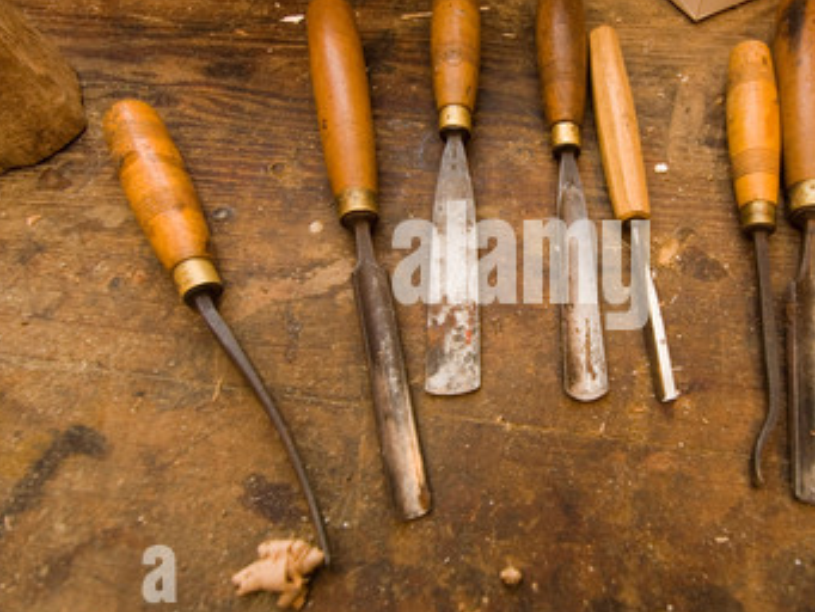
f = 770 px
<question>Estimate the wood shaving at (280, 572)'s real width, not how big it looks in the image. (in cm) Format: JSON</question>
<answer>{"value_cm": 3.0}</answer>
<question>Is the breadth of the narrow chisel blade at (452, 280) smaller than 1 cm? Format: JSON</question>
<answer>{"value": false}</answer>
<question>Would you say the light brown handle at (809, 103) or the wood shaving at (280, 572) is farther from the camera? Format: JSON</question>
<answer>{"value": "light brown handle"}</answer>
<question>What's the span of the narrow chisel blade at (452, 280) along its longest direction, in cm? Format: JSON</question>
<answer>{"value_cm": 12.8}</answer>
